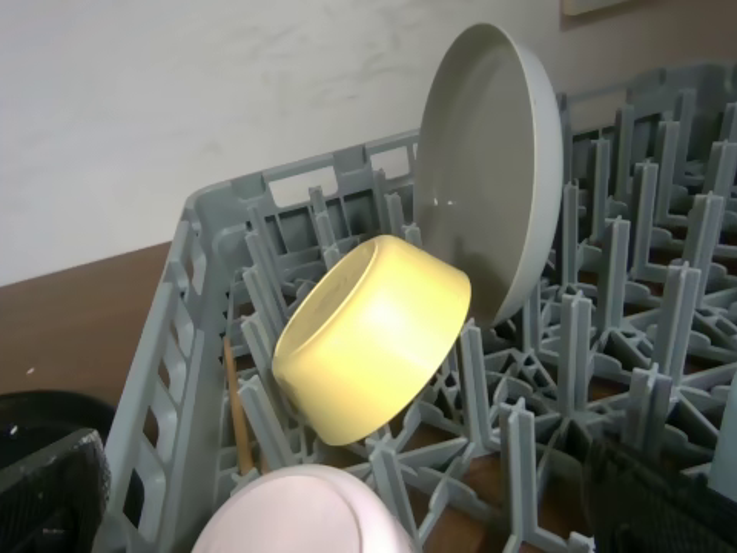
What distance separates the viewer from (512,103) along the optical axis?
27.5 cm

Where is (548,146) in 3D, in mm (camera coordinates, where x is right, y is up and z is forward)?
(86, 62, 242)

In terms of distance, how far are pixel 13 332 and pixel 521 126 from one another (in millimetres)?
536

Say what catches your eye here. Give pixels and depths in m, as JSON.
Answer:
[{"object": "pink cup", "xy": [301, 515], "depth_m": 0.131}]

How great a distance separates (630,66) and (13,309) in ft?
2.588

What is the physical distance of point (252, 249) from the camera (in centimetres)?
37.7

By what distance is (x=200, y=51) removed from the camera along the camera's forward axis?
1.712 feet

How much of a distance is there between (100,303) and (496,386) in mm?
426

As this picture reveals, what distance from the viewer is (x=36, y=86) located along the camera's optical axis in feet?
1.663

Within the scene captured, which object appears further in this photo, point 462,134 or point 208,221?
point 208,221

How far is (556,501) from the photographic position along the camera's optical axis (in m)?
0.246

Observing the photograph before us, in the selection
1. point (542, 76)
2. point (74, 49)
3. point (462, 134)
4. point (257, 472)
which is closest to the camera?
point (542, 76)

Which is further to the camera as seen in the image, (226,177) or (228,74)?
(226,177)

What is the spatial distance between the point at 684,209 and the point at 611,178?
0.217ft

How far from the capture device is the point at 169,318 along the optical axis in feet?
0.958

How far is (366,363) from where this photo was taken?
21.7 centimetres

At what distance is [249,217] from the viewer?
18.03 inches

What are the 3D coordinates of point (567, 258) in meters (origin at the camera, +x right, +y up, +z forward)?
(0.142, 0.013, 0.364)
